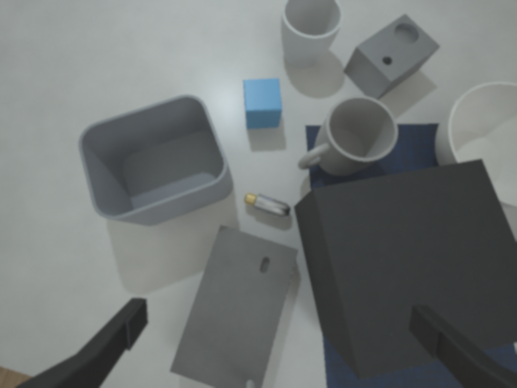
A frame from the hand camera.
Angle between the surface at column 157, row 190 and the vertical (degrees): 90 degrees
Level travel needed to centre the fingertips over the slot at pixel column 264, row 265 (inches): 0.3 inches
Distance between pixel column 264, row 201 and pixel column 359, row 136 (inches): 6.0 inches
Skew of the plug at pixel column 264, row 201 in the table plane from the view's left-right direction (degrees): 20 degrees
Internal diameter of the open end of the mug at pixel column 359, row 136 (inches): 2.7 inches
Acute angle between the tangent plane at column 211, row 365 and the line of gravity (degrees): 90 degrees
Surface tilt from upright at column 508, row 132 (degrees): 43 degrees
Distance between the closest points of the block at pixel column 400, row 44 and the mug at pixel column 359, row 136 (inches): 2.1 inches
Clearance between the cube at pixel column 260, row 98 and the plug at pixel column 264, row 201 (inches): 3.4 inches
